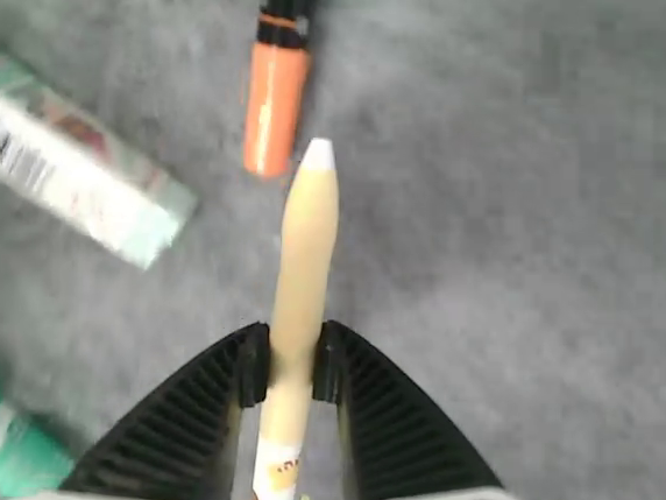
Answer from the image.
Prompt: What is the distance between the camera and the cream pen seen at (302, 254)?
Response: Close to 11.2 centimetres.

Prompt: Farther one, the orange marker seen at (275, 104) or the surface at (490, 374)?
Response: Looks like the surface at (490, 374).

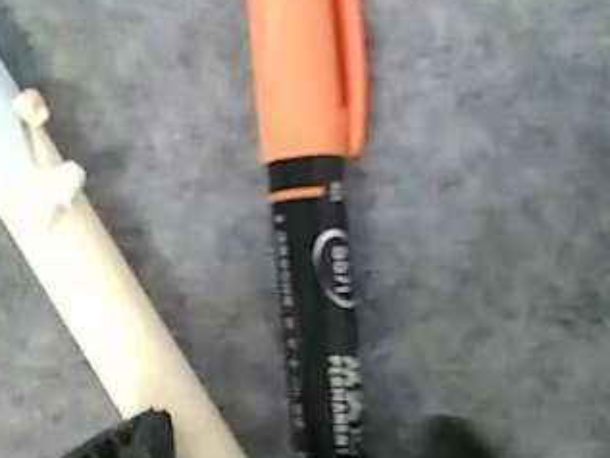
Prompt: What is the distance between the camera and the orange marker seen at (312, 220)?
Response: Close to 12.2 centimetres.

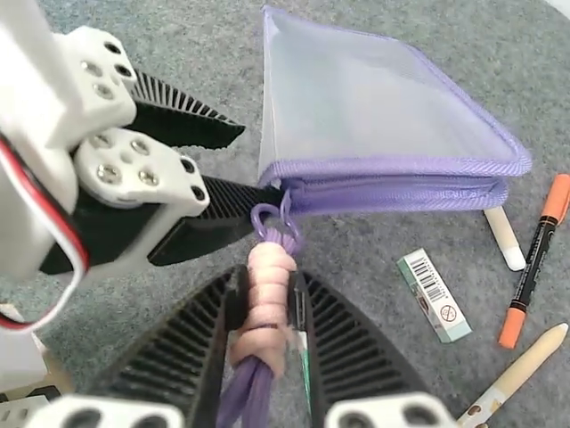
Prompt: What is the distance between the camera and the small barcoded box seen at (434, 293)?
Response: Close to 25.4 centimetres.

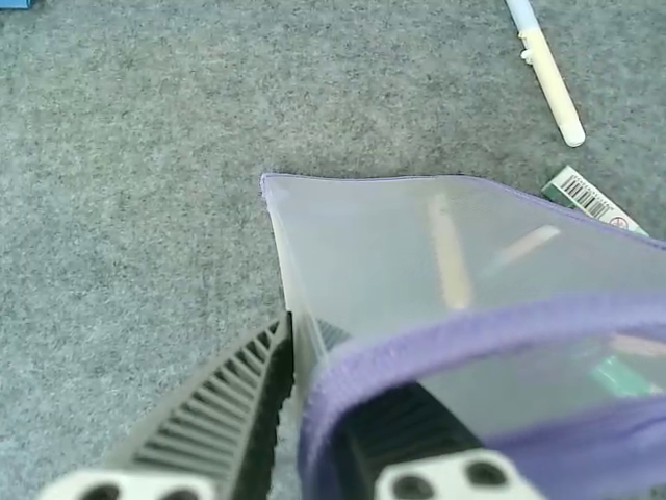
Prompt: What is the distance between the camera and the pen seen at (548, 76)?
Response: Close to 29.3 centimetres.

